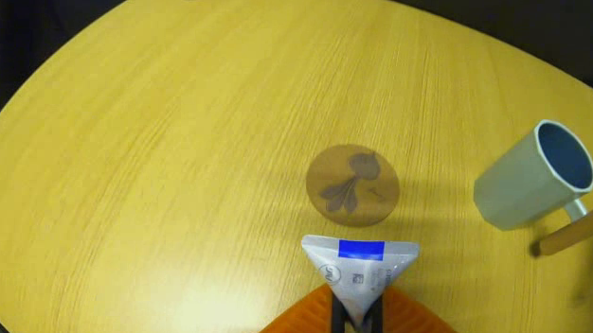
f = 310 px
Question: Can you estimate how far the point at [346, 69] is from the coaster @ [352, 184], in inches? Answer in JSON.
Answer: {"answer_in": 7.0}

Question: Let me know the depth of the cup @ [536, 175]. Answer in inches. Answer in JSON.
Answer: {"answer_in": 6.3}

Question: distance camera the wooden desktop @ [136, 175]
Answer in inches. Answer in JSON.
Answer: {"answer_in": 9.9}

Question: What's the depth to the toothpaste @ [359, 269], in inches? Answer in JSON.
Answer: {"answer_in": 4.4}

